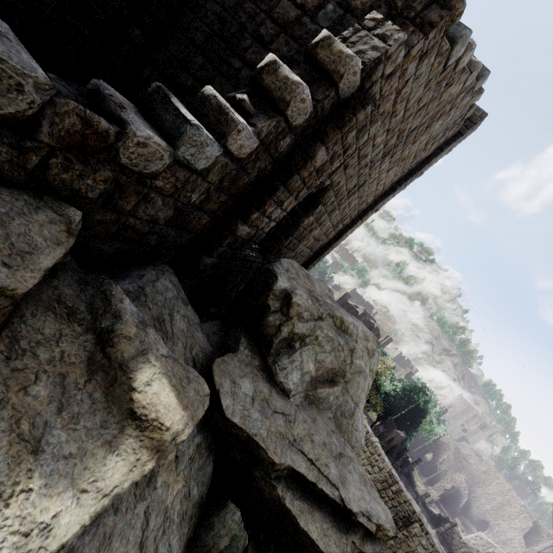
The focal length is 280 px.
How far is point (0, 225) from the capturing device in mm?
2021

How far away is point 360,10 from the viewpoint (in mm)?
5078

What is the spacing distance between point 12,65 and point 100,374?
2.26 meters

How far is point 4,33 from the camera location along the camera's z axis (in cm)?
197

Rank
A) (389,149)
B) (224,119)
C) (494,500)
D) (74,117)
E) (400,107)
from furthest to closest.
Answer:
(494,500), (389,149), (400,107), (224,119), (74,117)

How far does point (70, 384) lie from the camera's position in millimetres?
2080

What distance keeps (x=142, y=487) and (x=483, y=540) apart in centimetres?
6337

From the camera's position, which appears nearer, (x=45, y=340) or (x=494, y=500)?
(x=45, y=340)

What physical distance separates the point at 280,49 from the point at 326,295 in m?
5.62

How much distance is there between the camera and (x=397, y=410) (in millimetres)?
42438

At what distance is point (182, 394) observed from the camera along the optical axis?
2.71 m

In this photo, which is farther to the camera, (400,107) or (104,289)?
(400,107)

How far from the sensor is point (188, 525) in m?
3.29

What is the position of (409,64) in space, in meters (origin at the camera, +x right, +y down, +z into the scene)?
(2.48, -3.96, 5.16)

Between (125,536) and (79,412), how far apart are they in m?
1.34

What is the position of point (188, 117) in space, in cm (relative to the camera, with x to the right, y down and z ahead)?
(-100, -182, 316)

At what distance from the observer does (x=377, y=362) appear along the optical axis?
398 inches

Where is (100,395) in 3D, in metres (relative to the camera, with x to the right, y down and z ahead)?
(-1.41, 0.95, 2.22)

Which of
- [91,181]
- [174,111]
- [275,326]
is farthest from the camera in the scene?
[275,326]

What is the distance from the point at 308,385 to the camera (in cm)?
638

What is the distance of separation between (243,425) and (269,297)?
2328 millimetres

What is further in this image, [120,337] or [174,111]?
[174,111]

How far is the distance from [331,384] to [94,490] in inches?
240
